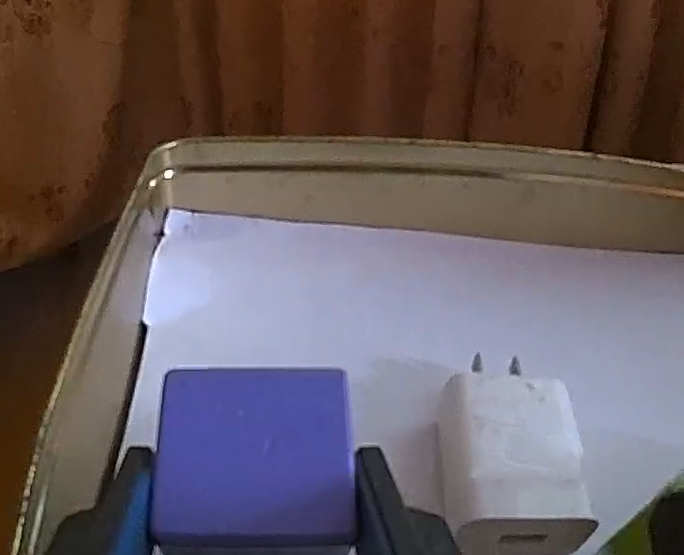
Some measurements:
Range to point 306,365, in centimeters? roughly 18.3 cm
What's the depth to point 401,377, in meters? roughly 0.182 m
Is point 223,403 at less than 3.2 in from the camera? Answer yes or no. no
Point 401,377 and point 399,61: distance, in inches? roughly 25.2 in
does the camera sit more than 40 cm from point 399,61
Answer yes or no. yes
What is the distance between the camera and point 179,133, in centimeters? roughly 112.6 cm
